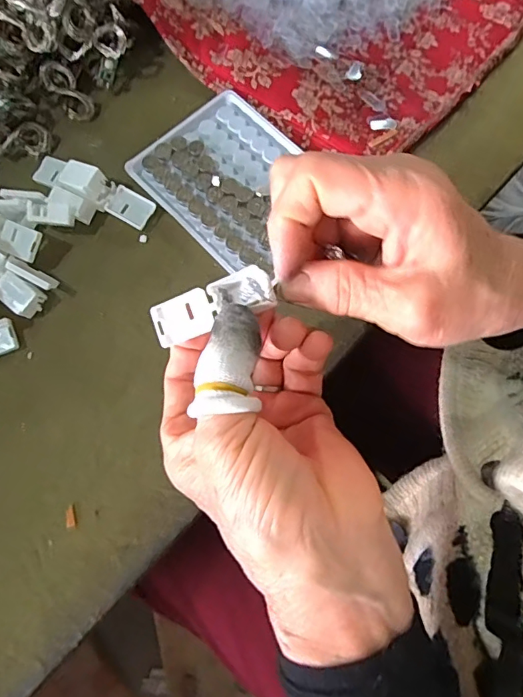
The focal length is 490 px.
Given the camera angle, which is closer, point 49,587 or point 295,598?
point 295,598

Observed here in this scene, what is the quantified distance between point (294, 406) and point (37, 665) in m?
0.18

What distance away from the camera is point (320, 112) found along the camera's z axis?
328mm

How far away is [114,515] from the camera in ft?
0.86

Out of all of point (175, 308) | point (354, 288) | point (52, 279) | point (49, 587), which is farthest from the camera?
point (52, 279)

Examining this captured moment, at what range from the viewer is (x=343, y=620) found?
0.565 ft

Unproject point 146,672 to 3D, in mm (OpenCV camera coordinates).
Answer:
(-203, 571, 856)

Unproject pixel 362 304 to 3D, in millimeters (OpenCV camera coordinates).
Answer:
(40, -17, 193)

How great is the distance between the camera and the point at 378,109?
33.0 cm

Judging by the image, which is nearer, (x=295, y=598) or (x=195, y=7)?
(x=295, y=598)

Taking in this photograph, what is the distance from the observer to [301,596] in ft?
0.56

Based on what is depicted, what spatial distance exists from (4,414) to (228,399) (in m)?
0.17

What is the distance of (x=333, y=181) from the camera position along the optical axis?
17.5cm

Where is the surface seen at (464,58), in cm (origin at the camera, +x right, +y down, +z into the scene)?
(14.1, -20.3, 33.9)

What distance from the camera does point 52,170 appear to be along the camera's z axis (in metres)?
0.32

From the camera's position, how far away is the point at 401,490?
31.7 centimetres

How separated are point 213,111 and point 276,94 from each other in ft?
0.15

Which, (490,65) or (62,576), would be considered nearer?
(62,576)

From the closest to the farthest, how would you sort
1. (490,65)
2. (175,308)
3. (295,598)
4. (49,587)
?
(295,598), (175,308), (49,587), (490,65)

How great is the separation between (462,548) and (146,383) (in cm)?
20.0

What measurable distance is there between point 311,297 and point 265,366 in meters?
0.05

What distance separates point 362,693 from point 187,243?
9.52 inches

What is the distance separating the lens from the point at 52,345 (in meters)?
0.29
